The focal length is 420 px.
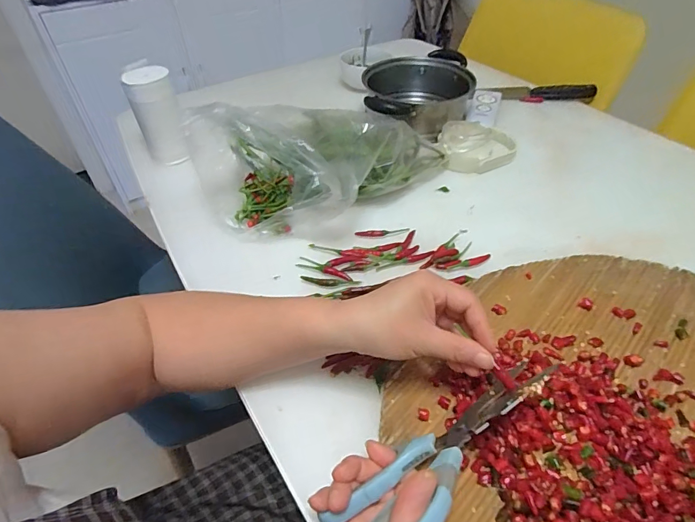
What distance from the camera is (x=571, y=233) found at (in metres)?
0.567

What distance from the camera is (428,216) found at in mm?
585

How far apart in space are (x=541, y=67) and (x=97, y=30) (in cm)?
131.4

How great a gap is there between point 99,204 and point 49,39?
0.866m

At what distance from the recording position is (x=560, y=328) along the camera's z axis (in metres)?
0.433

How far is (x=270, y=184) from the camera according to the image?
23.15 inches

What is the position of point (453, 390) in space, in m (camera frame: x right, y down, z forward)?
(0.097, 0.118, 0.385)

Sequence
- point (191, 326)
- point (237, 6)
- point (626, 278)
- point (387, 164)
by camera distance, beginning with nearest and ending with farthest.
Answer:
point (191, 326) → point (626, 278) → point (387, 164) → point (237, 6)

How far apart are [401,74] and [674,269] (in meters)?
0.557

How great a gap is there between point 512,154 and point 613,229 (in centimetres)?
18.9

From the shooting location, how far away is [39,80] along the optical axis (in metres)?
1.598

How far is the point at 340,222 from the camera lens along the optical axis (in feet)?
1.867

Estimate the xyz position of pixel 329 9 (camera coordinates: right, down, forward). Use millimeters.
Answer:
(-72, -1002, 1681)

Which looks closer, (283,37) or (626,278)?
(626,278)

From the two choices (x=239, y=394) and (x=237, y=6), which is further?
(x=237, y=6)

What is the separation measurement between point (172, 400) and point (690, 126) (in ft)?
3.374

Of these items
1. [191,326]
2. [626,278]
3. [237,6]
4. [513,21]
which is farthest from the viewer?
[237,6]

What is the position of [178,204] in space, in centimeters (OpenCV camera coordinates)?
(-28.0, -9.3, 69.5)

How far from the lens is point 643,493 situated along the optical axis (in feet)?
1.020

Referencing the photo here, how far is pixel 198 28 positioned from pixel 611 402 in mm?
1716

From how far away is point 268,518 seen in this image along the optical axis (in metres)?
0.521

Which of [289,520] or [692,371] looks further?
[289,520]

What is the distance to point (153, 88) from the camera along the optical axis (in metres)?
0.613
